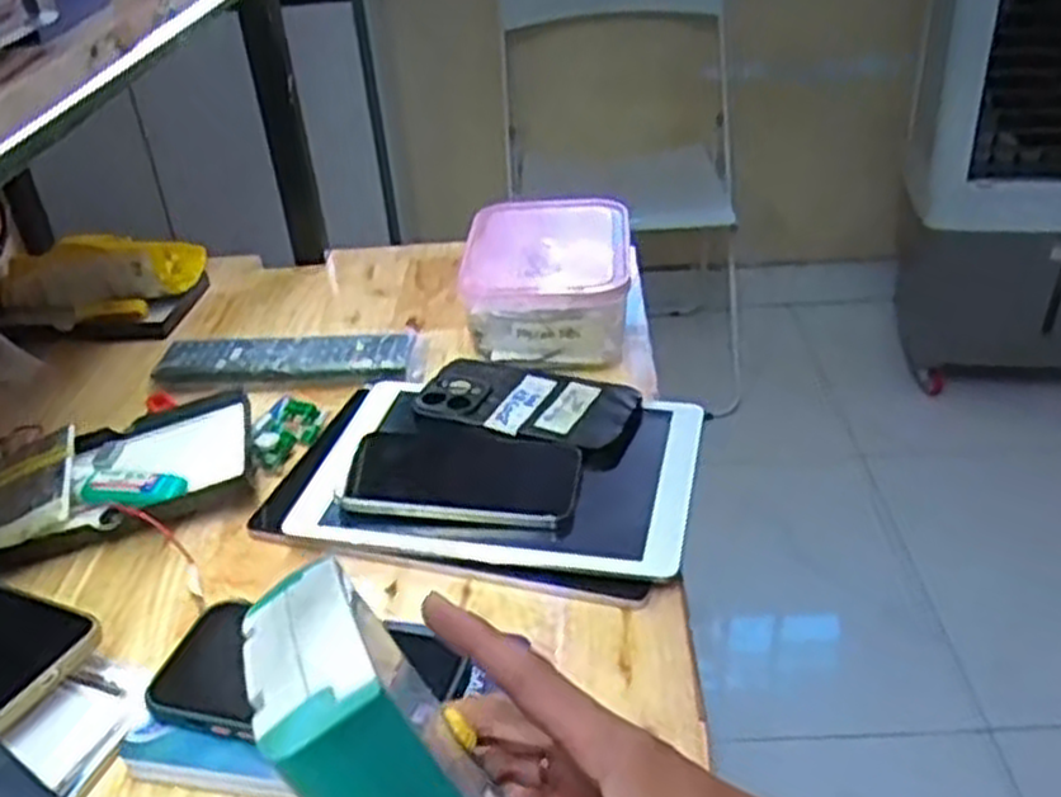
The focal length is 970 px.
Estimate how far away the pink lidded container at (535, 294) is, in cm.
77.3
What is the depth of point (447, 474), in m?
0.59
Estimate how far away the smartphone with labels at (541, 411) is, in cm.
66.0
